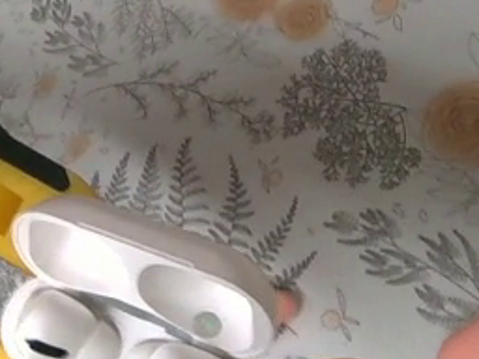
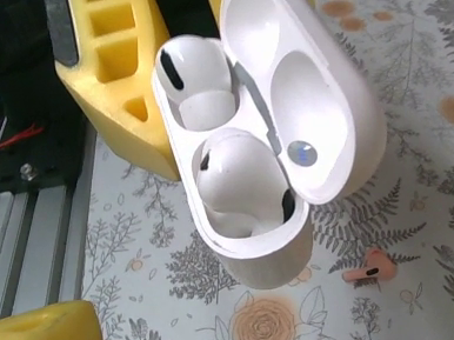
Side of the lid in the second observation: right.
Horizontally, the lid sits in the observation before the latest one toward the left.
